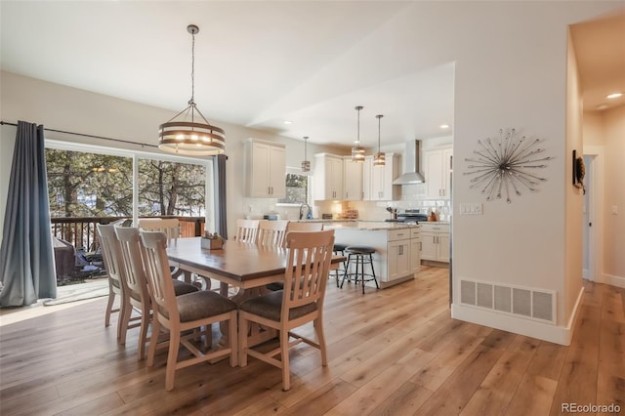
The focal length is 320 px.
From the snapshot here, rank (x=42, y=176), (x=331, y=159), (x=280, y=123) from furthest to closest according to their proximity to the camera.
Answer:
1. (x=331, y=159)
2. (x=280, y=123)
3. (x=42, y=176)

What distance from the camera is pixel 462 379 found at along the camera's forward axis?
215 centimetres

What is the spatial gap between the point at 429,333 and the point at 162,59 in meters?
4.10

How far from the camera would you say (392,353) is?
2.53m

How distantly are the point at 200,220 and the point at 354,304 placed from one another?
125 inches

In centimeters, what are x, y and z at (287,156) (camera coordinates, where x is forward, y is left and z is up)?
(687, 53, 109)

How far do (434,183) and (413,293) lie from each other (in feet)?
10.3

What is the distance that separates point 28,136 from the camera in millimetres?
3645

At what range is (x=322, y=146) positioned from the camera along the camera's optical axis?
7695 mm

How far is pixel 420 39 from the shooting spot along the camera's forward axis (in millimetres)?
3521

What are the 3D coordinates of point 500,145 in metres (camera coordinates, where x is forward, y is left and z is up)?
(3.06, -1.79, 0.60)

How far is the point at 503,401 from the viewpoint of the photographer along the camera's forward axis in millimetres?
1908

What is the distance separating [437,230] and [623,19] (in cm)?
409

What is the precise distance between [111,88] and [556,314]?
5.50 meters

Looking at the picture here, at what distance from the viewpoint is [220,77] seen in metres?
4.27

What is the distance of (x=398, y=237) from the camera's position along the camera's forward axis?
4742 millimetres

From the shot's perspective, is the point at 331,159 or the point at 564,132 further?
the point at 331,159

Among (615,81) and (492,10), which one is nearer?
(492,10)

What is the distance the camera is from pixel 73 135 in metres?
4.08

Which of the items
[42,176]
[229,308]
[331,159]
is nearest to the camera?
[229,308]

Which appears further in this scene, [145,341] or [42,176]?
[42,176]

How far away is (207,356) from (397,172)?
623cm

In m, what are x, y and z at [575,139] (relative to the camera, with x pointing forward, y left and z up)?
(3.31, -2.71, 0.71)
